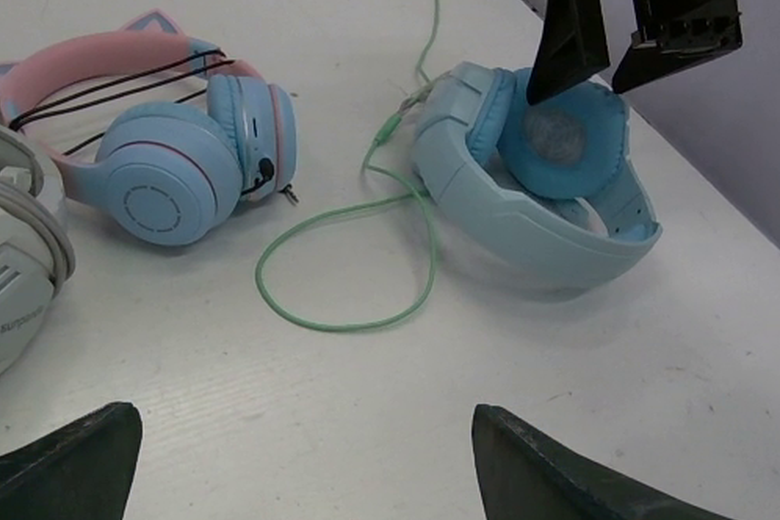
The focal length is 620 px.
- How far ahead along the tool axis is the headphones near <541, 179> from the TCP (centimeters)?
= 34.4
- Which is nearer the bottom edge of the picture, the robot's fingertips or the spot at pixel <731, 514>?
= the spot at pixel <731, 514>
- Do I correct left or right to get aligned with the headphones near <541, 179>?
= right
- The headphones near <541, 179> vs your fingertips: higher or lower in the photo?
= higher
